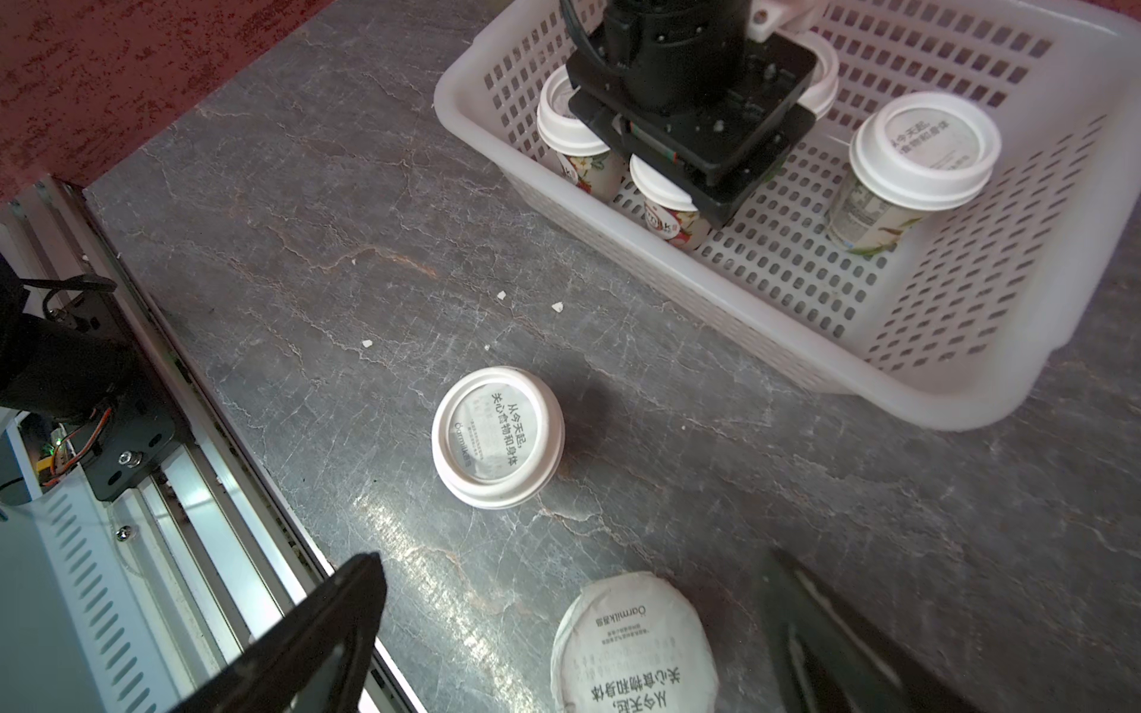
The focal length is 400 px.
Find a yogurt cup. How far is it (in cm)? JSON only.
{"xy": [924, 150], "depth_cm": 24.1}
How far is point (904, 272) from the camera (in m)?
0.28
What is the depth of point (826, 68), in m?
0.26
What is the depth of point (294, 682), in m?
0.07
